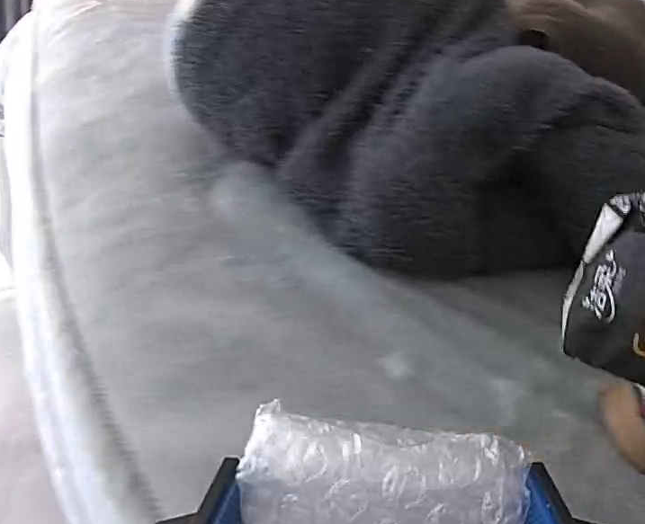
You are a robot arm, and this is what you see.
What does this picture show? It shows a pale grey, bed-like surface with a bunched dark grey fuzzy cloth, a black item with white lettering, and clear bubble wrap at the gripper.
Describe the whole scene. A pale grey, soft-looking surface with a raised seam along its left side fills most of the view. A fuzzy dark grey cloth lies bunched up at the top, and a black item with white lettering is at the right edge. At the bottom, clear bubble wrap sits between the blue and black parts of what looks like the gripper.
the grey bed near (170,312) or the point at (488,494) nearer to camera The point at (488,494)
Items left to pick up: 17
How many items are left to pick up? 17 items
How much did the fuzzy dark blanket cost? I can't tell its price from the photo.
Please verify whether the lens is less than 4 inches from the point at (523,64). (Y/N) N
